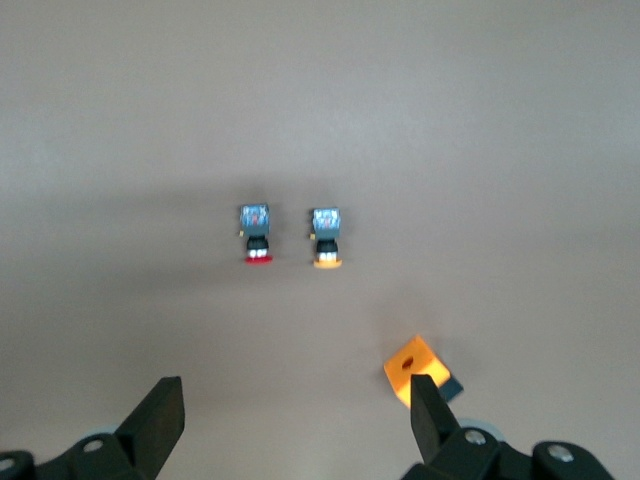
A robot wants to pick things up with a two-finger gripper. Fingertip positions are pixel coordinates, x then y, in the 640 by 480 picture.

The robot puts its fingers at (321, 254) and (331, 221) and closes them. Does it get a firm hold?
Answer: No

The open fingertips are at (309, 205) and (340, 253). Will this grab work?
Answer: No

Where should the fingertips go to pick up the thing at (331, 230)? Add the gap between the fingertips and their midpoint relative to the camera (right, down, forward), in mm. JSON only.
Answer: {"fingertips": [[307, 237], [345, 234]], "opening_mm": 52, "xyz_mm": [5, -8, 526]}

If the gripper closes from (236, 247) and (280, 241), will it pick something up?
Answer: Yes

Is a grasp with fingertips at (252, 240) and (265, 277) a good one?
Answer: No

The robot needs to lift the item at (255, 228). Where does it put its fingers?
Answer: [[237, 232], [277, 231]]

